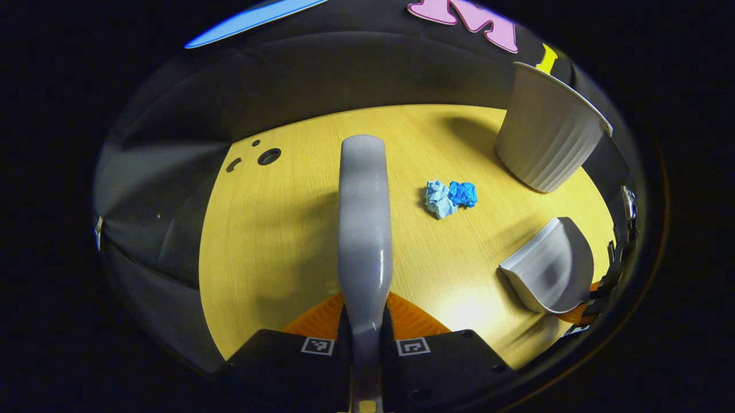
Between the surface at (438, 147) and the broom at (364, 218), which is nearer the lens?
Pretty sure it's the broom at (364, 218).

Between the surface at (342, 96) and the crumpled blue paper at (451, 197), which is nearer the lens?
Pretty sure it's the crumpled blue paper at (451, 197).

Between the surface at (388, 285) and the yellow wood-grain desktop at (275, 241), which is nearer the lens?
Pretty sure it's the surface at (388, 285).

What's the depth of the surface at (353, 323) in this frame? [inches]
Roughly 3.6 in from the viewpoint.

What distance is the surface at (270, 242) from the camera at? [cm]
The surface at (270, 242) sits about 21.8 cm away.

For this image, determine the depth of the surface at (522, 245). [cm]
Around 19.9 cm.

